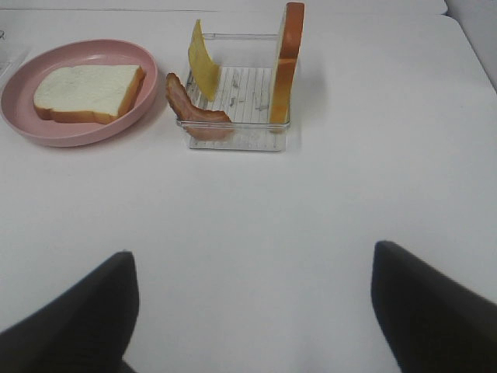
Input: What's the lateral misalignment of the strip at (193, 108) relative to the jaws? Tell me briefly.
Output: Maybe 5.7 cm to the left.
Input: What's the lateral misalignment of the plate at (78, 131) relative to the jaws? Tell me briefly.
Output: Maybe 21.0 cm to the left.
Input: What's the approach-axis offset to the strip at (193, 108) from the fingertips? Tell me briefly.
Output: Still 35.4 cm.
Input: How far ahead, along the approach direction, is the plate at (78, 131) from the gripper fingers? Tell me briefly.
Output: Approximately 38.8 cm.
